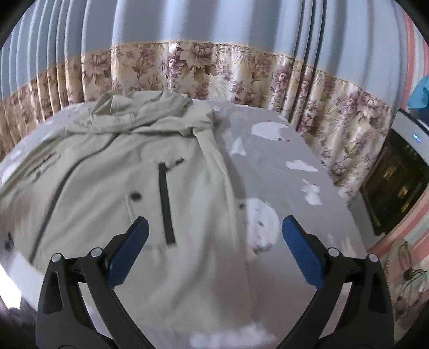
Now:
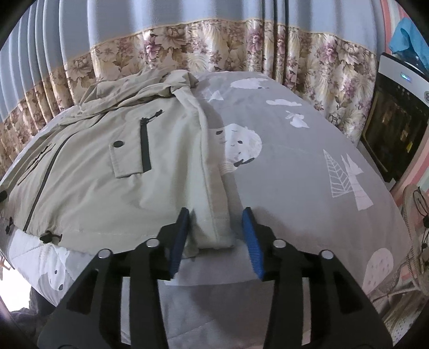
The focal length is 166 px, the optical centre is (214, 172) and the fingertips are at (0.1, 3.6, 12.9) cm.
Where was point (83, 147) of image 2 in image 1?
[95, 185]
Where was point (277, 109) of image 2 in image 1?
[295, 176]
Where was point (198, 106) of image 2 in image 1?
[225, 171]
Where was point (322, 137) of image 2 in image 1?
[331, 218]
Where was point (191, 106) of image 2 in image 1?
[217, 168]
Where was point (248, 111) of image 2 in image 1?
[269, 177]
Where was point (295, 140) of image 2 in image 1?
[308, 221]
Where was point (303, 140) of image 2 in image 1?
[315, 222]
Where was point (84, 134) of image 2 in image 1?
[95, 167]
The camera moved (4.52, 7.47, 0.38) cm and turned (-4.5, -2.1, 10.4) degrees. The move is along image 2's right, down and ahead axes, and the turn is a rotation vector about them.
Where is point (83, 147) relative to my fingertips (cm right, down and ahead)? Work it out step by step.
Same point in image 1: (95, 185)
Lens distortion: too large to triangulate
Estimated depth ~ 20.2 cm
Right of the camera ~ -20.9 cm
Down from the camera ~ -3.9 cm
From the fingertips = (right, down, depth) - fingertips = (-20.9, -3.9, 20.2) - (0.1, 3.6, 12.9) = (-21.0, -7.5, 7.3) cm
If I closed now, would that point be between the fingertips? no
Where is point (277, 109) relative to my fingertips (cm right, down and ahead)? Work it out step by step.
Same point in image 1: (295, 176)
Lens distortion: too large to triangulate
Estimated depth ~ 27.4 cm
Right of the camera ~ 11.5 cm
Down from the camera ~ -11.5 cm
From the fingertips = (right, down, depth) - fingertips = (11.5, -11.5, 27.4) - (0.1, 3.6, 12.9) = (11.4, -15.1, 14.5) cm
If I closed now, would that point be between the fingertips? no
